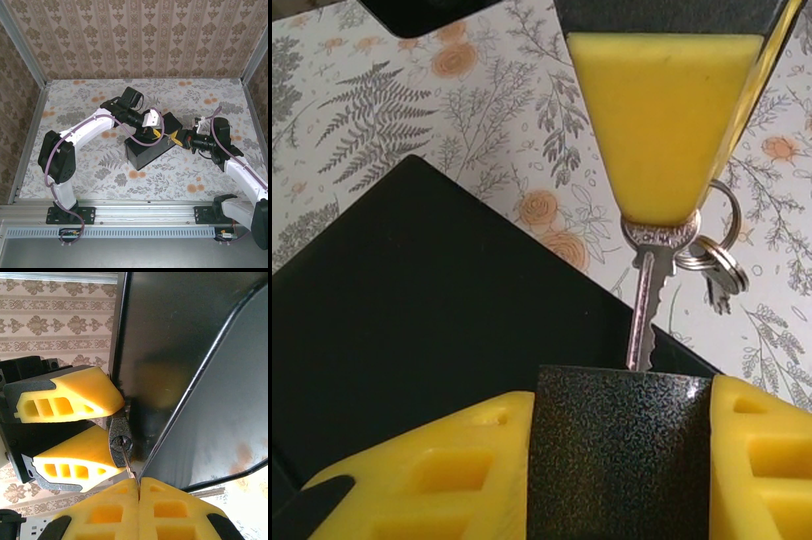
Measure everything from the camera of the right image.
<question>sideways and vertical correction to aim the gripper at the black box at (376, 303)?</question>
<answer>5.6 cm to the left and 0.2 cm up should do it.</answer>
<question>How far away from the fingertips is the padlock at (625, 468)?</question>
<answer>Estimated at 1.3 cm.</answer>
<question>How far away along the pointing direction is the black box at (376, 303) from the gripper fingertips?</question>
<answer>The black box at (376, 303): 3.2 cm.</answer>
